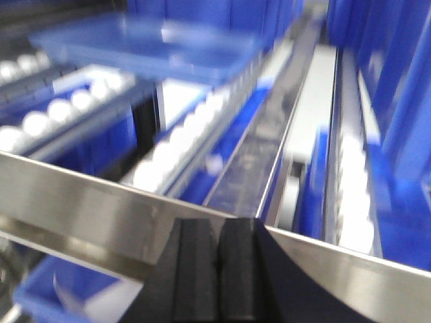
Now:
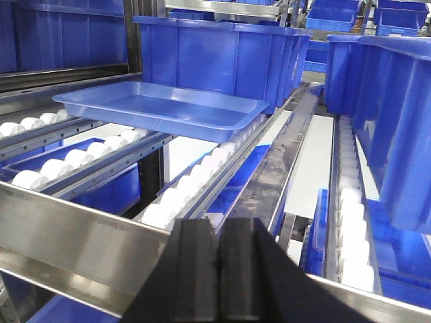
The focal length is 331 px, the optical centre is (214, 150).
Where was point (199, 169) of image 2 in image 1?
[193, 120]
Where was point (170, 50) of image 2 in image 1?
out of view
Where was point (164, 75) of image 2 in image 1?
[152, 4]
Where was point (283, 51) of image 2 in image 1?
out of view
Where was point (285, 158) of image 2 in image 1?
[285, 104]
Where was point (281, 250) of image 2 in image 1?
on the gripper
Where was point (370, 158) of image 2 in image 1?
[374, 100]
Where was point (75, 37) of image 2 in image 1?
out of view
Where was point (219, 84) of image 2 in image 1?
[213, 17]
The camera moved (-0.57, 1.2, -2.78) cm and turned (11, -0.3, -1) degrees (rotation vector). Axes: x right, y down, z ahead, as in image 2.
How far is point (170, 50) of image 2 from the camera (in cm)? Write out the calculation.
In image 1: out of view, so can't triangulate
Estimated depth ≈ 72.8 cm
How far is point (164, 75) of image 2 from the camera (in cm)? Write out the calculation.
In image 1: (152, 4)
Lens distortion: small
Without the rotation = (152, 4) rotated by (-11, 0.3, 1) degrees = (159, 74)
Parallax in x = 159 − 164 = -5 px, too small to triangulate
Estimated depth ≈ 75.3 cm
